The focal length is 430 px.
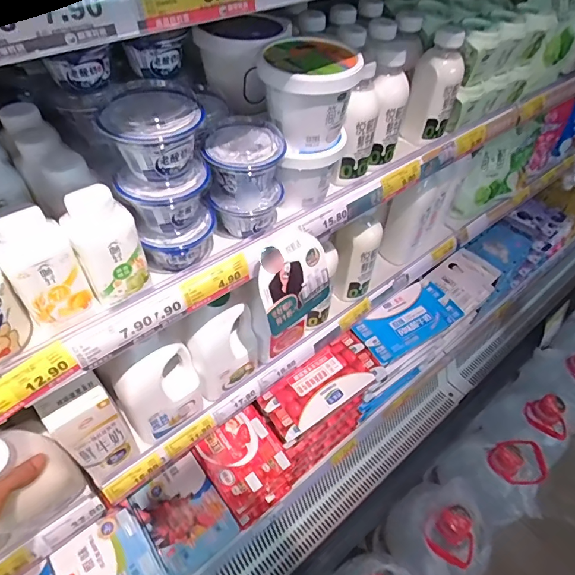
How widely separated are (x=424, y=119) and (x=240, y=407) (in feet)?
1.86

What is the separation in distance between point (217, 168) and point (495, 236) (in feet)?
3.42

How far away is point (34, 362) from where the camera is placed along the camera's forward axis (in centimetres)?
41.4

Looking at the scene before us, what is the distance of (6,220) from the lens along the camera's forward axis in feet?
1.20

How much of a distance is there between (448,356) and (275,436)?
69.8cm

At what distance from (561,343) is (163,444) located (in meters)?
1.31

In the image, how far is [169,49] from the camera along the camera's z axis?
505mm

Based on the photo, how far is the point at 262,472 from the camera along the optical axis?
0.74 metres

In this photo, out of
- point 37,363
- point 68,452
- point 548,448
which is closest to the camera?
point 37,363

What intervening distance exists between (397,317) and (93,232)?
0.69 meters

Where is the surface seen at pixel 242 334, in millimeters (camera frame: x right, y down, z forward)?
(-74, 78, 704)

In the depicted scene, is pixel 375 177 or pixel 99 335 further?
pixel 375 177

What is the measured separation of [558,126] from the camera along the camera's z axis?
117.0 centimetres

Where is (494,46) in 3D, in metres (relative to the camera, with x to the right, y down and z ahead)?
(0.303, -0.353, 0.622)

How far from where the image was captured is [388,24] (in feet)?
1.99

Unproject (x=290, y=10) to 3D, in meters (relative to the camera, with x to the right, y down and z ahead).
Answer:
(0.005, -0.400, 0.615)

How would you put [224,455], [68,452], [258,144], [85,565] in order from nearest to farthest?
[258,144], [68,452], [85,565], [224,455]

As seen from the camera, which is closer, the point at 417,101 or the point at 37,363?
the point at 37,363

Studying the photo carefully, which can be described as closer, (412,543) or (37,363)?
(37,363)

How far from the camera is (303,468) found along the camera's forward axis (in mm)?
977

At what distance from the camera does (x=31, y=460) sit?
0.44 m

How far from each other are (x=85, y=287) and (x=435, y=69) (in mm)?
557

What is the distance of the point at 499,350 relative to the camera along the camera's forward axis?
1337mm
